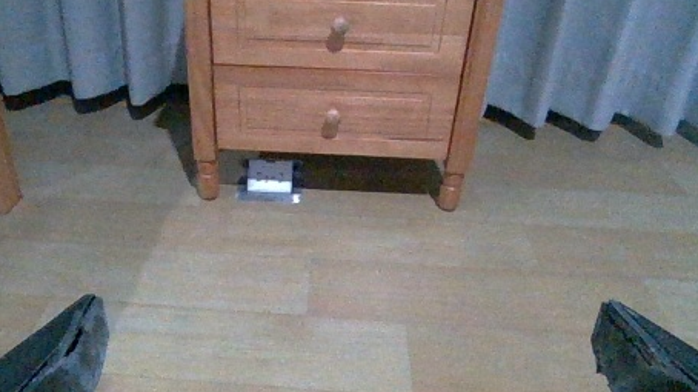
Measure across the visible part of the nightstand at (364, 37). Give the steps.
Actual size ≈ 43.2 cm
Edges: (186, 29), (494, 43)
Size in pixels = √((494 - 186)² + (43 - 29)²) = 308 px
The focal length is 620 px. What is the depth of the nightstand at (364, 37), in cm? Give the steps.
Depth = focal length × actual size / size in pixels = 620 × 43.2 / 308 = 87.0 cm
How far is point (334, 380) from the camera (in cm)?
74.7
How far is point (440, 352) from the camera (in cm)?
78.7
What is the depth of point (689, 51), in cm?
115.8
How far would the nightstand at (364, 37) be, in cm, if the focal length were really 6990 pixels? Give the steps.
Depth = focal length × actual size / size in pixels = 6990 × 43.2 / 308 = 980.4 cm
